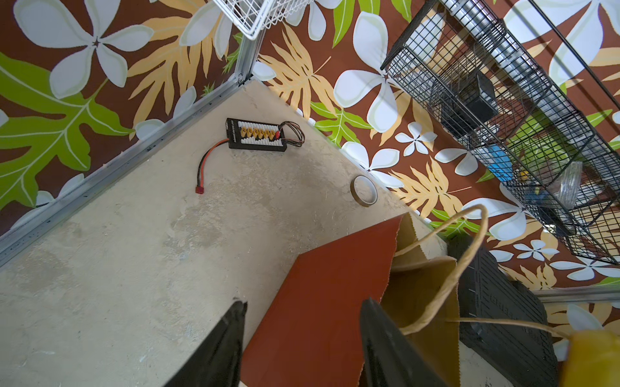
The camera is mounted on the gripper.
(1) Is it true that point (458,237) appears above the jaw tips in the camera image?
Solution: yes
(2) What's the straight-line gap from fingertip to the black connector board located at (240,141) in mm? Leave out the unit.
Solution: 444
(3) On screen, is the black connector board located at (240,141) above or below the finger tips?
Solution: above
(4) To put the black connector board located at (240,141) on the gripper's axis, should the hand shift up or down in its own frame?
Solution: down
